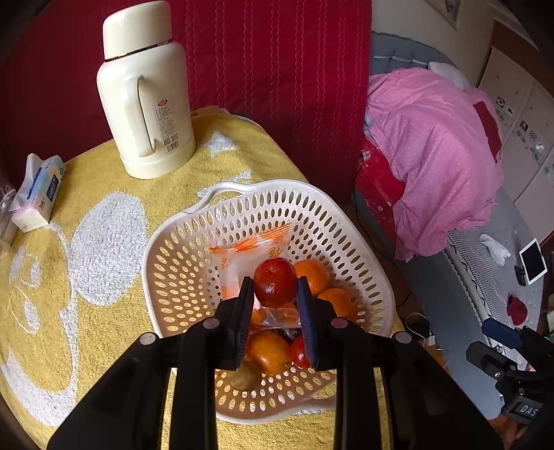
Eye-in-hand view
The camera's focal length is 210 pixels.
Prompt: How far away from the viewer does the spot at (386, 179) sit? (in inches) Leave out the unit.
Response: 37.5

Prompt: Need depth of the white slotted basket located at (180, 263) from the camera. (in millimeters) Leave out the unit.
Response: 173

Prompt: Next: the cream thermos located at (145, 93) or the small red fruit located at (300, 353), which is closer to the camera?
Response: small red fruit

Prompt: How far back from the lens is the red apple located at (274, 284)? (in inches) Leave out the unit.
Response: 4.4

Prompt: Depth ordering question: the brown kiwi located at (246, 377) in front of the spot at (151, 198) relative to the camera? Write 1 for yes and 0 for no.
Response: 1

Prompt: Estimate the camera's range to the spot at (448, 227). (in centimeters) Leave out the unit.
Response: 70.1

